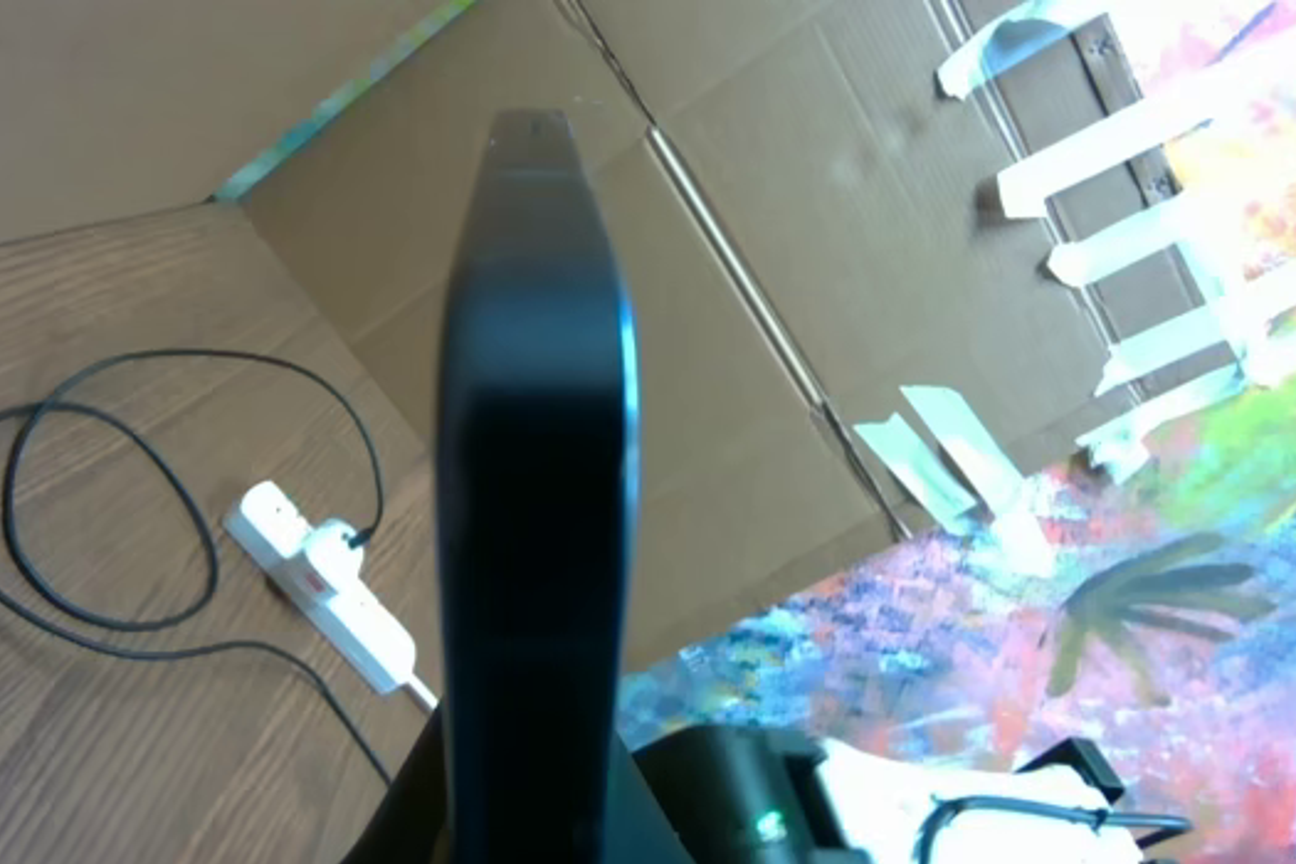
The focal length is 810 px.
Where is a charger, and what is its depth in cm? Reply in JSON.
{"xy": [312, 556], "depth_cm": 62.1}
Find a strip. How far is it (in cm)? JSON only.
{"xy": [1277, 60], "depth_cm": 79.4}
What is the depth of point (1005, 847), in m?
0.339
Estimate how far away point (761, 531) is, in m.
1.038
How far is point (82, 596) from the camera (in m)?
0.491
